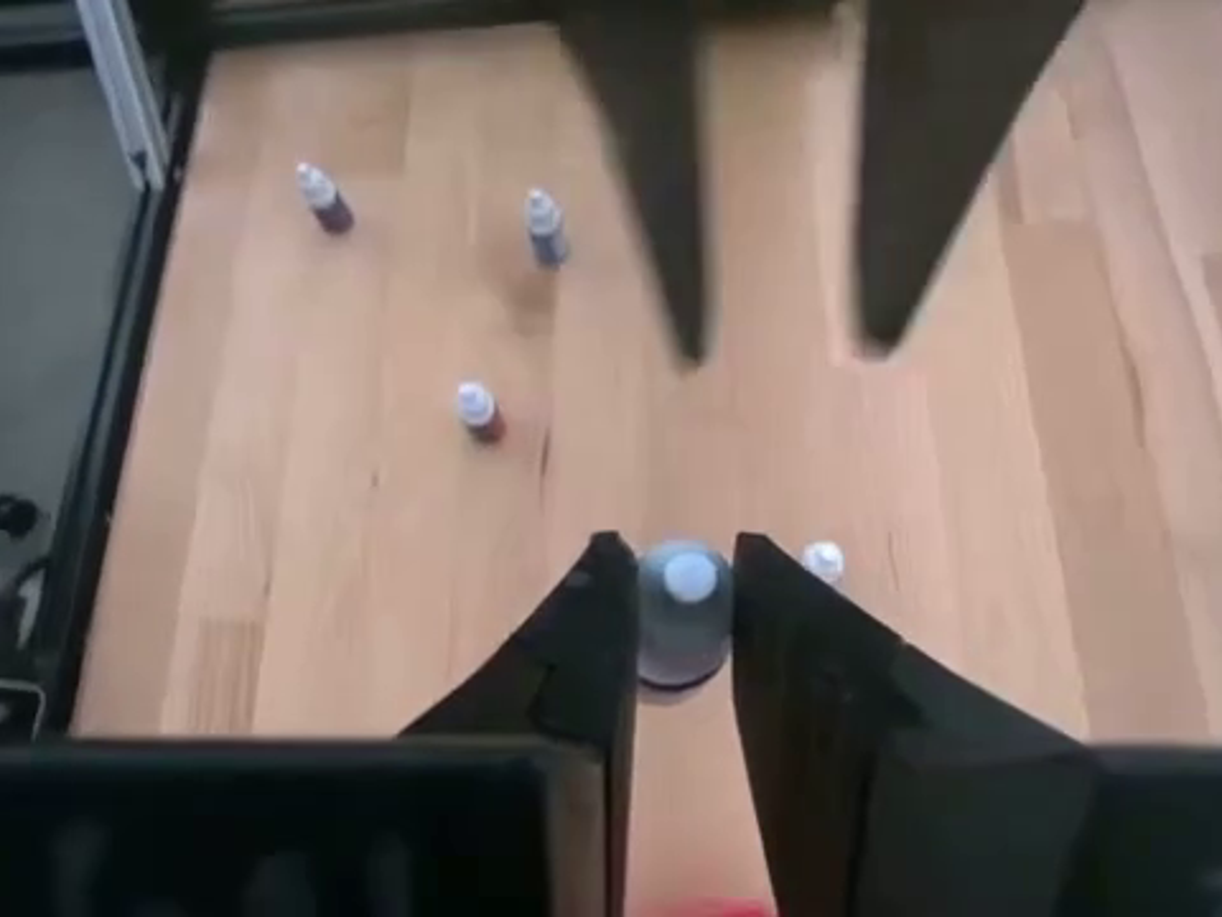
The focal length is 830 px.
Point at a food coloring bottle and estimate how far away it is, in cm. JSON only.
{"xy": [681, 612], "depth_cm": 9.7}
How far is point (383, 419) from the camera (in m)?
0.436
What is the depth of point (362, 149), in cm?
50.0
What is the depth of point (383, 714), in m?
0.384
